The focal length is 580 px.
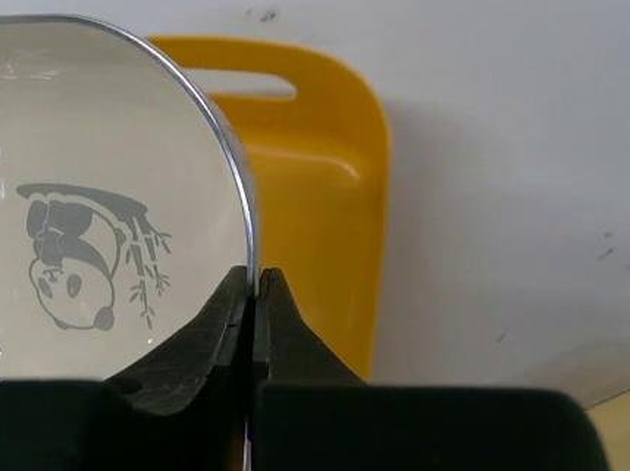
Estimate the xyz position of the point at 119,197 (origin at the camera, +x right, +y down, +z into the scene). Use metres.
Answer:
(-0.059, -0.012, 0.170)

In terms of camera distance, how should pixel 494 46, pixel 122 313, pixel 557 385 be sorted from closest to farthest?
pixel 122 313 → pixel 557 385 → pixel 494 46

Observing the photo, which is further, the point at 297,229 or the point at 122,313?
the point at 297,229

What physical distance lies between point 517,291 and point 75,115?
0.930 feet

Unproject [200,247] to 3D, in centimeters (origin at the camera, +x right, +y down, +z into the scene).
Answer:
(-3.3, 0.3, 16.6)

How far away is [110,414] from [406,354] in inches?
13.59

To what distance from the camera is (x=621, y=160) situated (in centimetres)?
35.8

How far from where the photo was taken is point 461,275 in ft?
1.20

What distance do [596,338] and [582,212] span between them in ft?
0.25

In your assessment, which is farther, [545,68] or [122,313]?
[545,68]

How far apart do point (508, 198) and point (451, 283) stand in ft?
0.21

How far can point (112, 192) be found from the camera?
0.17m

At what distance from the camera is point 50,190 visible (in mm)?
175

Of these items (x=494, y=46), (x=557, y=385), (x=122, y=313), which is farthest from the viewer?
(x=494, y=46)

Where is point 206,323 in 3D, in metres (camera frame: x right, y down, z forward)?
(-0.019, 0.015, 0.102)

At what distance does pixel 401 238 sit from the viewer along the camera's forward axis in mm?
375

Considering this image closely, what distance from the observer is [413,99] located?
382mm

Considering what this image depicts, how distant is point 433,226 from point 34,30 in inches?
10.77

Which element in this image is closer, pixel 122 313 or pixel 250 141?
pixel 122 313

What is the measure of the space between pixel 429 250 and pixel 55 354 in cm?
24.5

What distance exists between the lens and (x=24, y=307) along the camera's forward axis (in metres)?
0.19

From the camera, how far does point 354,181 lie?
0.38 m

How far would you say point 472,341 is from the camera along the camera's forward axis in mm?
362
